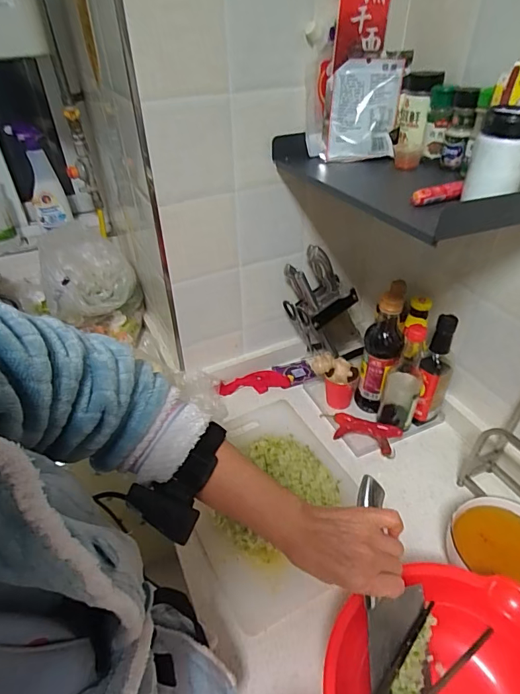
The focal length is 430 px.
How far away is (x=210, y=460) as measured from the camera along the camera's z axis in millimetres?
408

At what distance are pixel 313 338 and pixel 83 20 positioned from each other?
769 mm

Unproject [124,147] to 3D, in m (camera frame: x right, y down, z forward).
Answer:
(-0.346, -0.506, 1.102)

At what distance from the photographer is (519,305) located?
691 mm

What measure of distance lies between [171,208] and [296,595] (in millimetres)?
644

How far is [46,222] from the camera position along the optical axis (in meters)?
1.210

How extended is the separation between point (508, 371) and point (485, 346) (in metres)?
0.060

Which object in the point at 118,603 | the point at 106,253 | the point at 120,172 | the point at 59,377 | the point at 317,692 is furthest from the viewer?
the point at 120,172

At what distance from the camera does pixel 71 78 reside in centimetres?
103.0

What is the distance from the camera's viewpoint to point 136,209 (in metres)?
1.295

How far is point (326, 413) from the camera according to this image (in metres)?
0.909

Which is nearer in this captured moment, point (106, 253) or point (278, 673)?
point (278, 673)

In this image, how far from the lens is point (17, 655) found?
0.763ft

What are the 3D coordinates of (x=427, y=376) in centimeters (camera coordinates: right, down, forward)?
(31.3, 5.7, 80.6)

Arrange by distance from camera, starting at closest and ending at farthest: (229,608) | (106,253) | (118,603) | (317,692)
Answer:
(118,603)
(317,692)
(229,608)
(106,253)

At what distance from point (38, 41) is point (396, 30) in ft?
2.202

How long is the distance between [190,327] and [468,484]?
604mm

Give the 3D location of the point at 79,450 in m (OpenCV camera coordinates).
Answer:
(-0.150, 0.086, 0.356)

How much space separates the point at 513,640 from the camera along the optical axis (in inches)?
20.79

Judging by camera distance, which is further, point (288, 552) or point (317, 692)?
point (317, 692)

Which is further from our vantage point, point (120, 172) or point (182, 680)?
point (120, 172)

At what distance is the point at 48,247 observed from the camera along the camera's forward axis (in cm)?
96.6

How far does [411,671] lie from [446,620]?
13.0 centimetres
